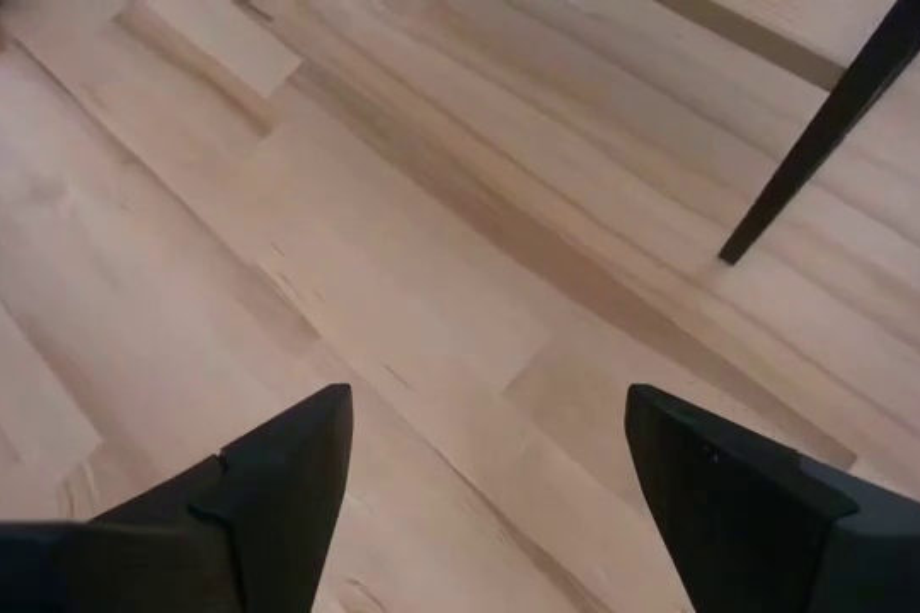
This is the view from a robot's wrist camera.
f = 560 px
Relative to where the gripper currently aims, the thin black shelf leg lies 13.4 centimetres to the right and 7.8 centimetres up.
The thin black shelf leg sits 17.1 centimetres from the camera.
